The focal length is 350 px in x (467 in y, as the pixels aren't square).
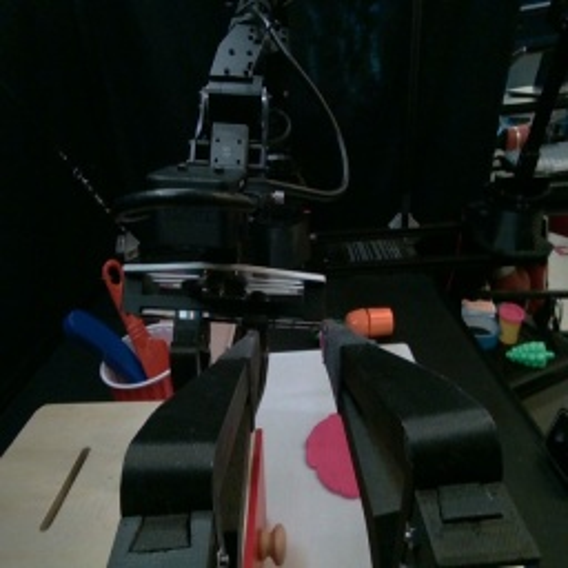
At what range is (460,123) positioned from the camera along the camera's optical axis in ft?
2.177

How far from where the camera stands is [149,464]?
0.232 ft

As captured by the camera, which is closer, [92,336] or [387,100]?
[92,336]

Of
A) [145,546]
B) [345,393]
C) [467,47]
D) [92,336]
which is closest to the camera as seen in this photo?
[145,546]

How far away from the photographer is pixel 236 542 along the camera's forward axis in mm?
98

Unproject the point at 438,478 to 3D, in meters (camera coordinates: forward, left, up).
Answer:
(0.071, -0.032, -0.030)

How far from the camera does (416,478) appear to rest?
7.1 cm

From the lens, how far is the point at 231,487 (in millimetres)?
105

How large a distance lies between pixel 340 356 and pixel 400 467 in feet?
0.140

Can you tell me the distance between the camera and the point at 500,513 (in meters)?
0.067

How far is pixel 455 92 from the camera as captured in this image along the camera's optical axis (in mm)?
654

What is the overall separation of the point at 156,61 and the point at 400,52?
459mm

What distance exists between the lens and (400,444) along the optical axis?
7.5cm

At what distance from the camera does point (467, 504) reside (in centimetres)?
6.9

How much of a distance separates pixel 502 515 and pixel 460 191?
2.382 ft

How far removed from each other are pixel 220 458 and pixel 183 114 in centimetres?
69.8

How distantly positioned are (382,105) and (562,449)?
1.683 feet

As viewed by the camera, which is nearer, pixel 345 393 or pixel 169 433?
pixel 169 433

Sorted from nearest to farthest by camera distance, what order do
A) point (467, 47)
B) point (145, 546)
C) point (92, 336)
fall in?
point (145, 546), point (92, 336), point (467, 47)

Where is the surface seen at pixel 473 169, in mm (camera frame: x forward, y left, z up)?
(685, -378, 172)

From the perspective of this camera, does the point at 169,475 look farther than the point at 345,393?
No

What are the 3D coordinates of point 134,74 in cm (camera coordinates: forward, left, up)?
(67.0, 29.1, 30.8)
